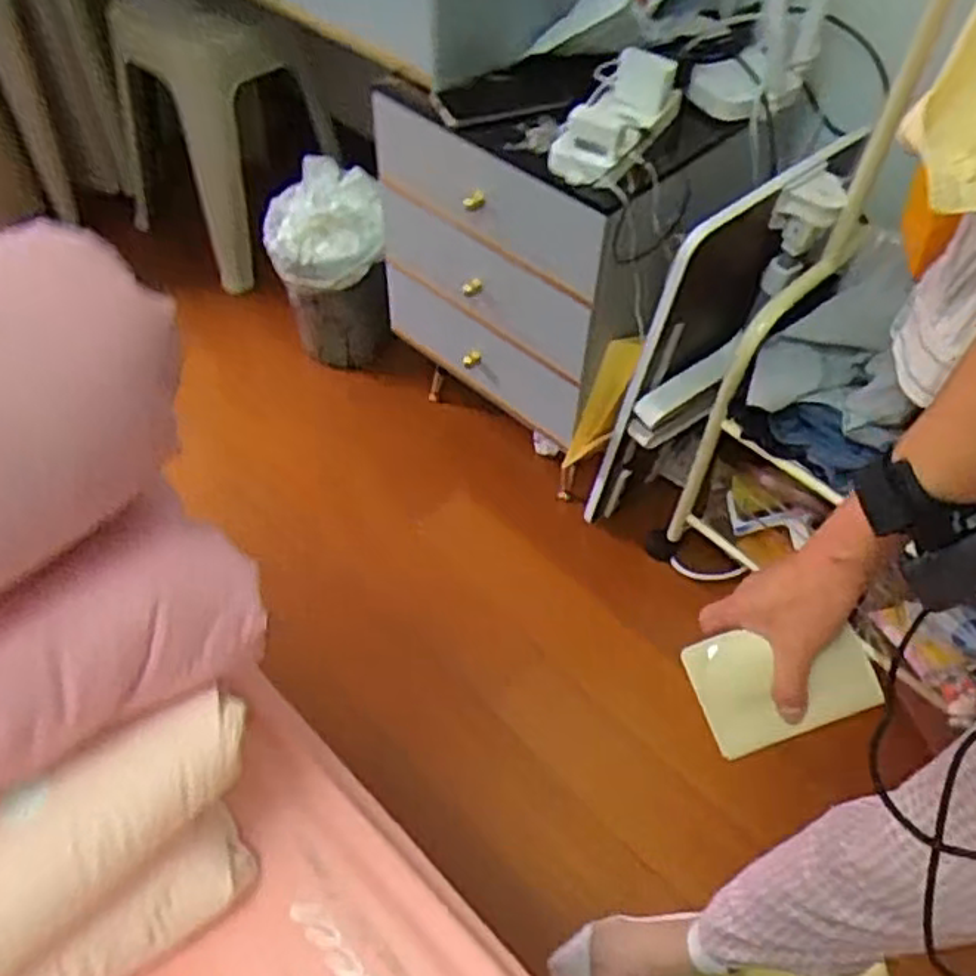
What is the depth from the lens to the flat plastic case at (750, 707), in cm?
57.9
